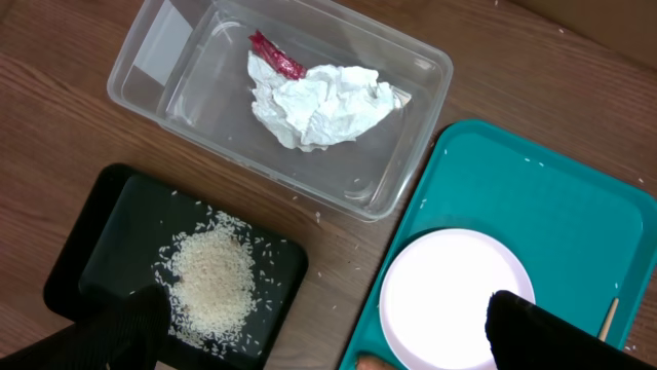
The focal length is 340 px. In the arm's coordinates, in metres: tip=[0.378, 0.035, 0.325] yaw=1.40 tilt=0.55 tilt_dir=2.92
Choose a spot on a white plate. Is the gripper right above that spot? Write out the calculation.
White plate: pixel (455, 266)
Going straight down, the gripper lands at: (320, 235)
Error right in the image ~ 0.169 m
Error up in the image ~ -0.037 m
Image right, in the arm's axes = (cos(yaw), sin(yaw)) = (cos(1.40), sin(1.40)) = (0.170, 0.985)
Image up, in the arm's axes = (-sin(yaw), cos(yaw)) = (-0.985, 0.170)
Move = error right * image right + error up * image up = 0.169 * (0.170, 0.985) + (-0.037) * (-0.985, 0.170) = (0.065, 0.160) m
Goal = tip + move = (0.378, 0.035) + (0.065, 0.160) = (0.443, 0.195) m
Distance to move = sqrt(0.065**2 + 0.160**2) = 0.173 m
Lined up (within 0.02 m)? 0.173 >= 0.02, so no
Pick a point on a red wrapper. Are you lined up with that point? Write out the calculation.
Red wrapper: pixel (283, 65)
Going straight down, the gripper lands at: (320, 235)
Error right in the image ~ -0.046 m
Error up in the image ~ 0.200 m
Image right, in the arm's axes = (cos(yaw), sin(yaw)) = (cos(1.40), sin(1.40)) = (0.170, 0.985)
Image up, in the arm's axes = (-sin(yaw), cos(yaw)) = (-0.985, 0.170)
Move = error right * image right + error up * image up = -0.046 * (0.170, 0.985) + 0.200 * (-0.985, 0.170) = (-0.205, -0.011) m
Goal = tip + move = (0.378, 0.035) + (-0.205, -0.011) = (0.173, 0.024) m
Distance to move = sqrt((-0.205)**2 + (-0.011)**2) = 0.205 m
Lined up (within 0.02 m)? 0.205 >= 0.02, so no
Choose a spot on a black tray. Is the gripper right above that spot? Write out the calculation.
Black tray: pixel (136, 214)
Going straight down, the gripper lands at: (320, 235)
Error right in the image ~ -0.236 m
Error up in the image ~ 0.024 m
Image right, in the arm's axes = (cos(yaw), sin(yaw)) = (cos(1.40), sin(1.40)) = (0.170, 0.985)
Image up, in the arm's axes = (-sin(yaw), cos(yaw)) = (-0.985, 0.170)
Move = error right * image right + error up * image up = -0.236 * (0.170, 0.985) + 0.024 * (-0.985, 0.170) = (-0.064, -0.228) m
Goal = tip + move = (0.378, 0.035) + (-0.064, -0.228) = (0.314, -0.193) m
Distance to move = sqrt((-0.064)**2 + (-0.228)**2) = 0.237 m
Lined up (within 0.02 m)? 0.237 >= 0.02, so no
